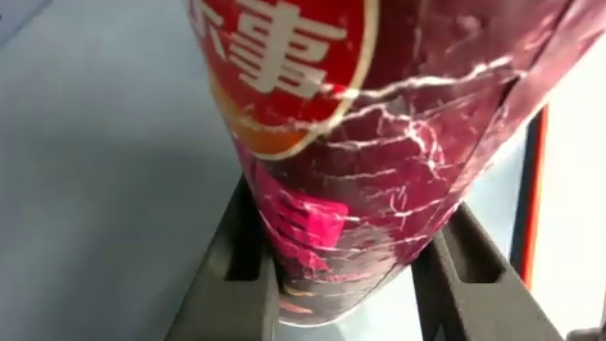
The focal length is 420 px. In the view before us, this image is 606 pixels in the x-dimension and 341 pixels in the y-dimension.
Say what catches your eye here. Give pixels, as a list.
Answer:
- can [374,127]

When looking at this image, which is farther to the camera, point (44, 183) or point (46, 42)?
point (46, 42)

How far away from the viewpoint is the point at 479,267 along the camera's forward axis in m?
0.083

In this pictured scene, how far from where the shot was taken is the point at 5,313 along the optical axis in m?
0.171

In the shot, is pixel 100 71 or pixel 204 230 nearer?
pixel 204 230

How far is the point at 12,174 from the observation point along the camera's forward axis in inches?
7.82

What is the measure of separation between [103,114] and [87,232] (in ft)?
0.207

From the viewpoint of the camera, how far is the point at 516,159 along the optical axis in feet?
0.723

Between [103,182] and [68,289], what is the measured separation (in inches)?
1.95

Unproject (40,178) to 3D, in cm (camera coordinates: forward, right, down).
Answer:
(19.9, -12.3, 0.4)

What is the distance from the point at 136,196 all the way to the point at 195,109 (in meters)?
0.056

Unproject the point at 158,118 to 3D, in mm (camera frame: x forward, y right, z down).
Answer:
(219, -75, -27)

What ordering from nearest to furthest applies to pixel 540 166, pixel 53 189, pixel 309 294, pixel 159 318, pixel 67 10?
pixel 309 294
pixel 159 318
pixel 53 189
pixel 540 166
pixel 67 10

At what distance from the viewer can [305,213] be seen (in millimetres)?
67

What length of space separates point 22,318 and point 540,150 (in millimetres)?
256

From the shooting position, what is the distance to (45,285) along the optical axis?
0.177 metres

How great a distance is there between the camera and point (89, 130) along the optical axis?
212 mm

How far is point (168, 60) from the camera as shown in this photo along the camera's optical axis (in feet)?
0.782
